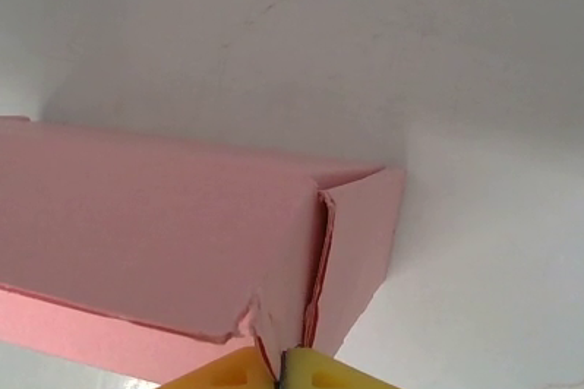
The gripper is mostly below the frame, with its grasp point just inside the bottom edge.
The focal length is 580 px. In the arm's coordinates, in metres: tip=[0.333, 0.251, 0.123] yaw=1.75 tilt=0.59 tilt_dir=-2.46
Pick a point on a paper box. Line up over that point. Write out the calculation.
Paper box: pixel (136, 255)
Where the gripper would land: (379, 285)
Error right in the picture ≈ -0.019 m
Error up in the picture ≈ 0.021 m
Picture right, in the arm's axes = (cos(yaw), sin(yaw)) = (cos(1.75), sin(1.75)) = (-0.178, 0.984)
Picture up, in the arm's axes = (-sin(yaw), cos(yaw)) = (-0.984, -0.178)
Move = error right * picture right + error up * picture up = -0.019 * (-0.178, 0.984) + 0.021 * (-0.984, -0.178) = (-0.017, -0.022) m
Target = tip + move = (0.333, 0.251) + (-0.017, -0.022) = (0.316, 0.229) m
Length of the move = sqrt((-0.017)^2 + (-0.022)^2) = 0.028 m
Lined up before moving (within 0.02 m)? 0.028 >= 0.02, so no
